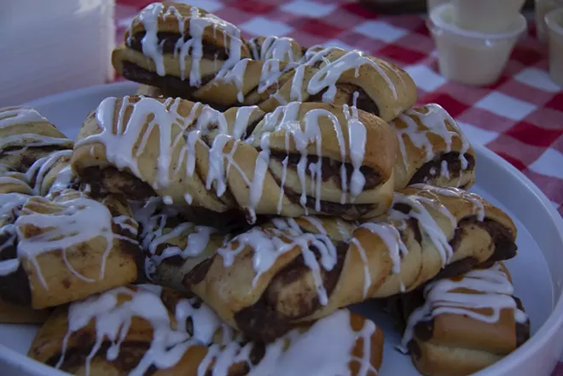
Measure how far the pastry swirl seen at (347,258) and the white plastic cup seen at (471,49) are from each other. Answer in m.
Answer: about 0.314m
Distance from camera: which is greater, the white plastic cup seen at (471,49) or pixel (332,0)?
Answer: pixel (332,0)
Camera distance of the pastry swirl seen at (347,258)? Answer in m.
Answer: about 0.395m
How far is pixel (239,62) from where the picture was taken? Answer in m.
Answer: about 0.478m
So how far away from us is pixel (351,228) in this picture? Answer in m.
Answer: about 0.411m
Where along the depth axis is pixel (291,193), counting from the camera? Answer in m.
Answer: about 0.405m
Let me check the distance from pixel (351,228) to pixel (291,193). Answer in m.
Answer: about 0.030m
